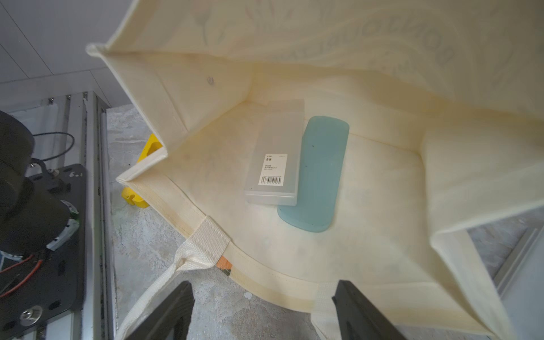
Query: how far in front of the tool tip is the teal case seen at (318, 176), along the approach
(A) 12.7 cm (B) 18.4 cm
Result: B
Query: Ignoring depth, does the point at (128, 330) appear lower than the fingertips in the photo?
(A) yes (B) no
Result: A
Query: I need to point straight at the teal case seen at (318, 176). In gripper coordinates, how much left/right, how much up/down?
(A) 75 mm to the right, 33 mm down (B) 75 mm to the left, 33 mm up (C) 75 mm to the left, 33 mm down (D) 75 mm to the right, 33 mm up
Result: A
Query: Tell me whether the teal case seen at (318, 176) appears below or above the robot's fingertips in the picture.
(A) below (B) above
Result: B
